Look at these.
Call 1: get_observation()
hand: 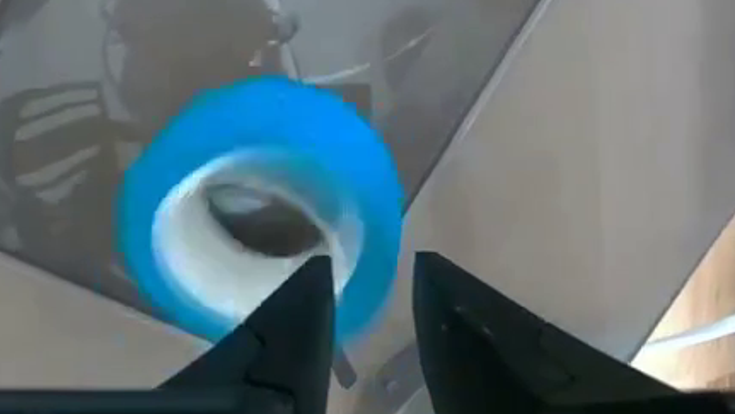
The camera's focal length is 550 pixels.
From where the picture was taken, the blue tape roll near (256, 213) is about 15.0 centimetres away.
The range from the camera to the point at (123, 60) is 13.5 centimetres.
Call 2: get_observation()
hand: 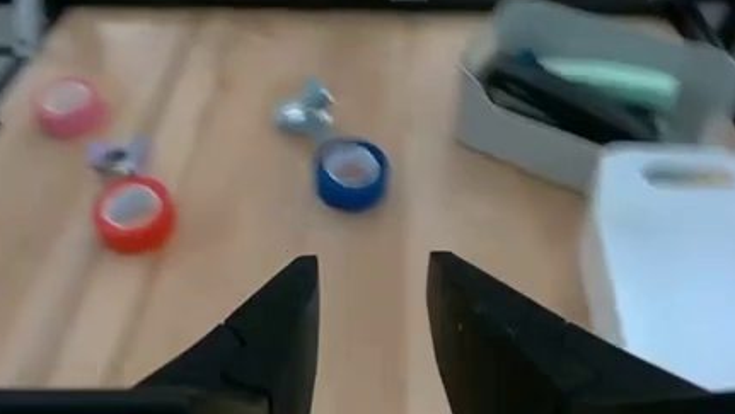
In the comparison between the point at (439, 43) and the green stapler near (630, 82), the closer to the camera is the green stapler near (630, 82).
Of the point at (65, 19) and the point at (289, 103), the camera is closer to the point at (289, 103).
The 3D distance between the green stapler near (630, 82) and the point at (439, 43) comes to 20.6 centimetres.
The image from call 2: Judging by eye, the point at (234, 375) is 6.1 centimetres from the camera.
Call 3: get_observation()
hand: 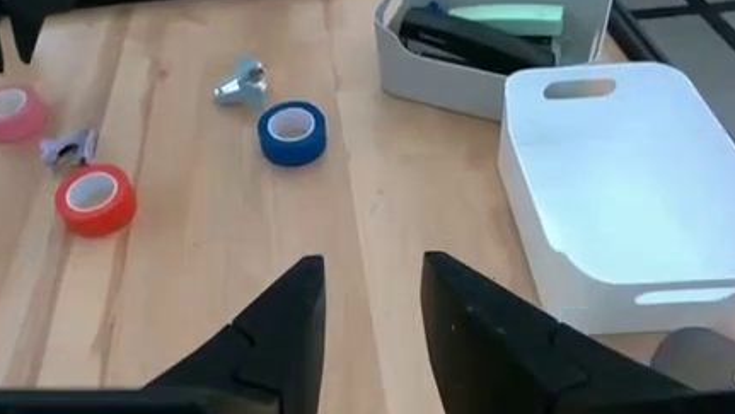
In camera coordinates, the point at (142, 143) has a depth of 50.6 centimetres.
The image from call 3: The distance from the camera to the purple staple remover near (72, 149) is 48.6 centimetres.
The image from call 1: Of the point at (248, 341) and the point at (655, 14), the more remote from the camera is the point at (655, 14).
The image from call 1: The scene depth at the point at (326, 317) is 8.3 centimetres.
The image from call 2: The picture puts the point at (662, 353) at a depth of 38.1 centimetres.
